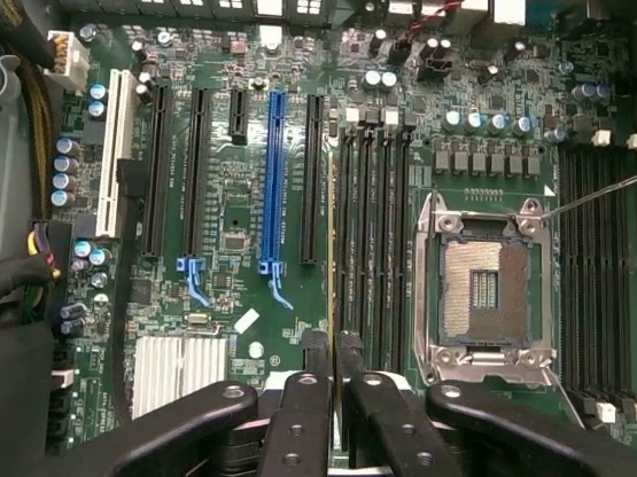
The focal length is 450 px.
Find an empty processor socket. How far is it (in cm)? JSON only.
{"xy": [486, 287], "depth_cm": 24.4}
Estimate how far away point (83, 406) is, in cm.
22.6
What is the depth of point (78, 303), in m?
0.23
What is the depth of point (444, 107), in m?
0.25
